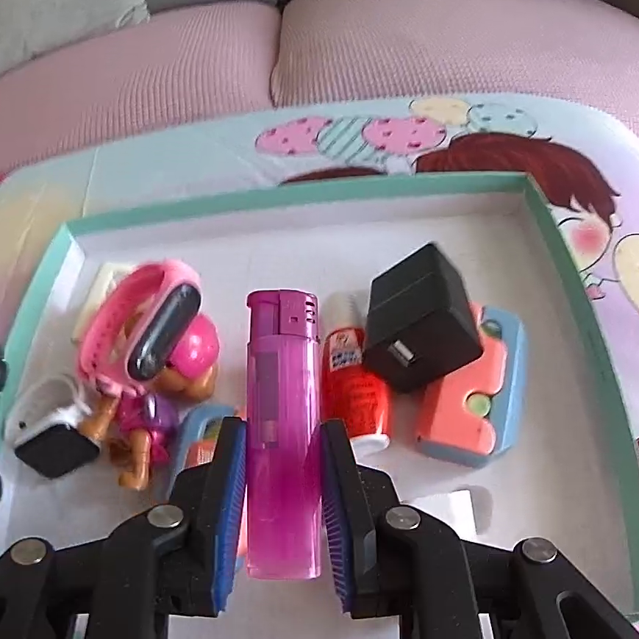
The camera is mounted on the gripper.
Looking at a transparency of this image from the side where it reads correctly, is the black cube charger to the right or left?
Right.
Suppose the pink wristband gets packed so it sits right over the pink lighter. In the photo, does the pink wristband move right or left?
Right.
If a vertical line swept across the image from left to right, which would it hit last: the pink wristband or the pink lighter?
The pink lighter.
Would cropping away the left half of the photo leave the black cube charger in it?
Yes.
